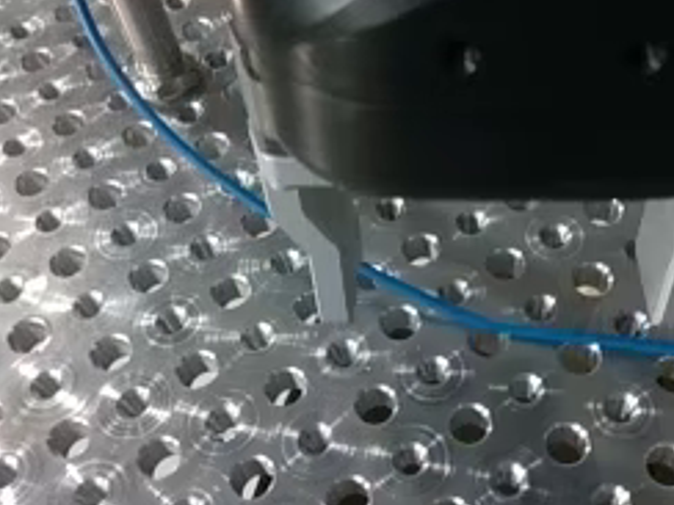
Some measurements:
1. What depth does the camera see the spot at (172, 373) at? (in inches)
~7.4 inches
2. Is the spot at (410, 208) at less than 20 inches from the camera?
yep
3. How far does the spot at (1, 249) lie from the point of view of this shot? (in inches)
~8.4 inches
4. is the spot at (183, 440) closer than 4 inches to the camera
nope
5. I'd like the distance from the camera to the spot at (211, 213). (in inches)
~8.3 inches
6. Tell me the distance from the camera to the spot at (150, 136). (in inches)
~9.0 inches
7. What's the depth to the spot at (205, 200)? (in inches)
~8.4 inches
